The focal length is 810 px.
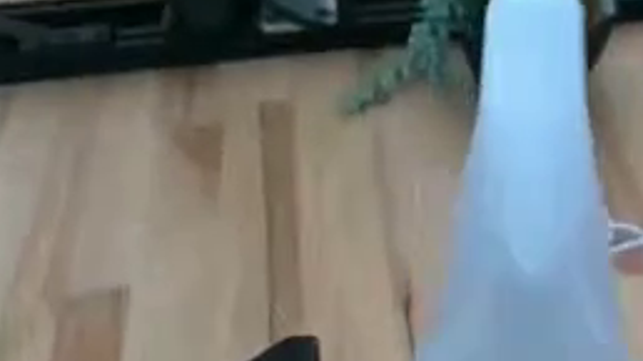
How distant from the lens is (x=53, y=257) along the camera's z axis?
452 millimetres

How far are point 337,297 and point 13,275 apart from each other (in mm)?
171

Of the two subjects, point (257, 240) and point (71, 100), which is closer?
point (257, 240)

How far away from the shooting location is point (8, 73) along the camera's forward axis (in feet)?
1.872

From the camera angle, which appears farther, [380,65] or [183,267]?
[380,65]

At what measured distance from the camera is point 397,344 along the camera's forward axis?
38.4 centimetres

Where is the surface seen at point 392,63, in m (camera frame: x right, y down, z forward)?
(0.050, -0.077, 0.545)

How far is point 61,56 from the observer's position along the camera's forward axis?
1.858 feet

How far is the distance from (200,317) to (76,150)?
161mm

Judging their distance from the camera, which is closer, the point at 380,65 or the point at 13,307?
the point at 13,307

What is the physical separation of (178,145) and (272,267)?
121 mm

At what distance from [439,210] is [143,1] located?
0.275 metres

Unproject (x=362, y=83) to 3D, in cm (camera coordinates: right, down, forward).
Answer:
(2.9, -6.3, 53.6)

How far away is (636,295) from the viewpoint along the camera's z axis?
385mm

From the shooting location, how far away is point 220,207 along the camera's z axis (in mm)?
466

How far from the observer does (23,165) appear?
511mm

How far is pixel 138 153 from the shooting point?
0.508m

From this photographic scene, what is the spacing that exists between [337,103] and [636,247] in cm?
21.1

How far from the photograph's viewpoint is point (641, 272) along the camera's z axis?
15.57 inches

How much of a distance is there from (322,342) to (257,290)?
0.049 metres

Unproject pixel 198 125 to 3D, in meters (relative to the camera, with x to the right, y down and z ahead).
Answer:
(-0.074, -0.033, 0.523)
